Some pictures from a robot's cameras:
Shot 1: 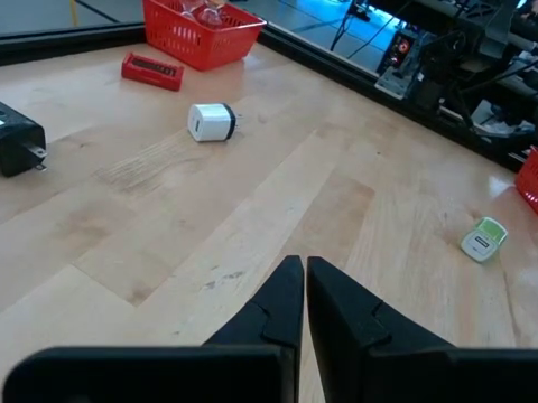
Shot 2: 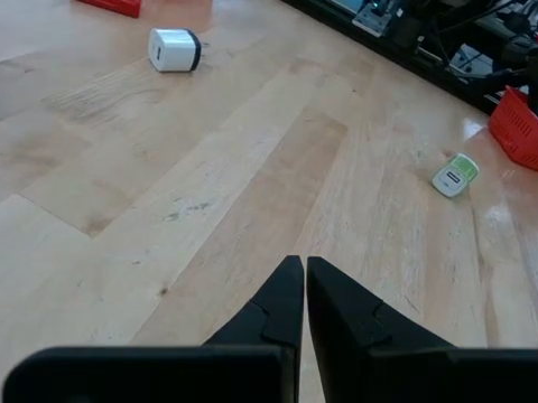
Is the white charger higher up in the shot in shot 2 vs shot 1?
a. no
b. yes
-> b
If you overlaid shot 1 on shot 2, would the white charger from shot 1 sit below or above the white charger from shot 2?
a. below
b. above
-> a
